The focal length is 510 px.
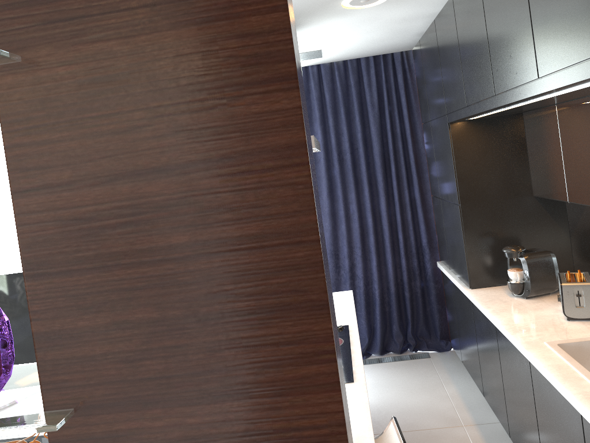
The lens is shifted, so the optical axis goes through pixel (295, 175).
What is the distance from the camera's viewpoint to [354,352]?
2.56 metres

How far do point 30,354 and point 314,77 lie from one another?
294 cm

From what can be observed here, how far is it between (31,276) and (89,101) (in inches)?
6.6

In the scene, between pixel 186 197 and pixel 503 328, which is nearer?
pixel 186 197

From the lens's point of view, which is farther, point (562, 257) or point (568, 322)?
point (562, 257)

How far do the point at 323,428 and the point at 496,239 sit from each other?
10.4 ft

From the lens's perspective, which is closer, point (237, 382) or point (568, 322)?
point (237, 382)

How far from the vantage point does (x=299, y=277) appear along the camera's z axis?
45 cm

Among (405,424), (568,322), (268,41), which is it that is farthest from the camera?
(405,424)

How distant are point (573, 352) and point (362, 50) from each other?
8.46 ft

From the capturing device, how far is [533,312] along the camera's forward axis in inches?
109

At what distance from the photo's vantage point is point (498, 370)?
9.64 ft

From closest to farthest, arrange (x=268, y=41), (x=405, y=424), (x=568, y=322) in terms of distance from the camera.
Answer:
(x=268, y=41) < (x=568, y=322) < (x=405, y=424)

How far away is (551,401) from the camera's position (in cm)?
216

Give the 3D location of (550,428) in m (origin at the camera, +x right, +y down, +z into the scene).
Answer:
(1.11, 1.10, 2.21)

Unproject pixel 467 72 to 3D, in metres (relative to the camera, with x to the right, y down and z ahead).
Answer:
(0.93, -0.56, 2.73)

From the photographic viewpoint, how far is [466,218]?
334cm

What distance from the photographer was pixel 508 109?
272cm

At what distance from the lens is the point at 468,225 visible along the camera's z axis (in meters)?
3.34

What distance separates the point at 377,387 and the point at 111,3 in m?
3.86

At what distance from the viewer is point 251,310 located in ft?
1.48

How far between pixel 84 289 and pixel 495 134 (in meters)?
3.24

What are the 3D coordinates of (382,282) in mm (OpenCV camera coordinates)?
(766, 925, 4434)
